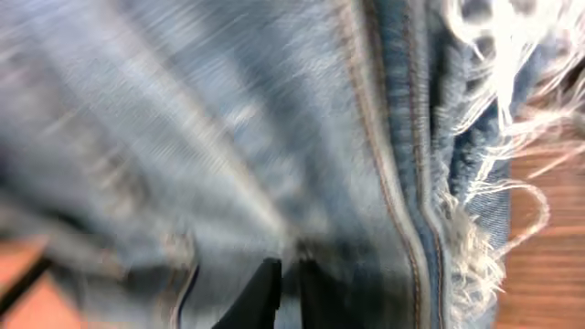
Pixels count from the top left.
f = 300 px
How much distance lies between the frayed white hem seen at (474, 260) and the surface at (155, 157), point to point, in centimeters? 11.9 centimeters
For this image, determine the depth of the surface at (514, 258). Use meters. 0.101 meters
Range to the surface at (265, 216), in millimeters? 109 millimeters
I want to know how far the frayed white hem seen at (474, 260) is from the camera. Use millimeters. 97 millimeters
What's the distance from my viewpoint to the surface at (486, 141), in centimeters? 8.4 centimeters
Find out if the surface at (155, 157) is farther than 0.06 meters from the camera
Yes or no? yes
